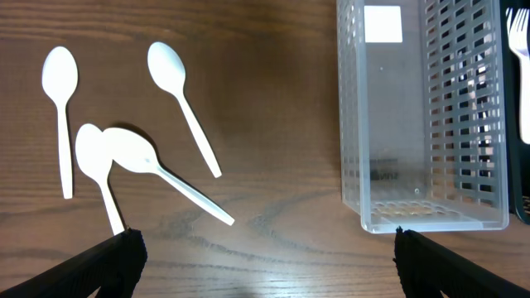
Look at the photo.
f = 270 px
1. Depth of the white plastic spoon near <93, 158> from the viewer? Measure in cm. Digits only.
29.2
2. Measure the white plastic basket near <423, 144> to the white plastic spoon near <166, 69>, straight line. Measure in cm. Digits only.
31.0
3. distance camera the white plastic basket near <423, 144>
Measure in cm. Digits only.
31.7
